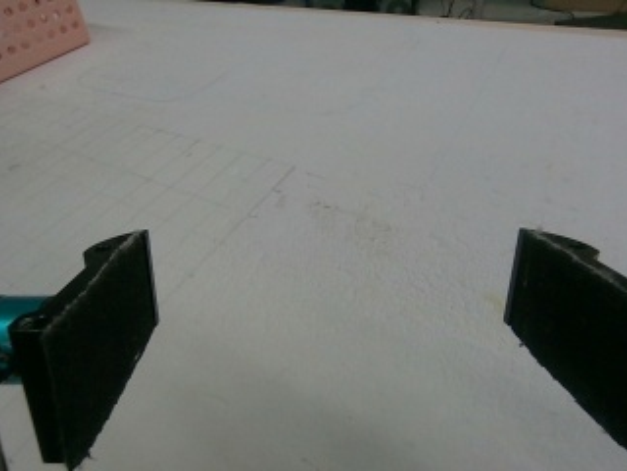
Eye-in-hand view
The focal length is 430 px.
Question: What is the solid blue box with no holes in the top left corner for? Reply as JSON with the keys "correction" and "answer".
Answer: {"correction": "The object in the top left corner is pink and has holes in it.", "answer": "It looks like part of a basket or bin, but what it is for can't be told from the photo."}

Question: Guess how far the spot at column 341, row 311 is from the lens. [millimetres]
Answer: 180 mm

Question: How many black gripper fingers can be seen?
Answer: Two

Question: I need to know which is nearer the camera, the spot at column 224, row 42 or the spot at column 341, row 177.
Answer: the spot at column 341, row 177

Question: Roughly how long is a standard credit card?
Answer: About 8.6 cm

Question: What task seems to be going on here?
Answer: No clear task is visible, as the gripper is open and holding nothing above a mostly empty white surface.

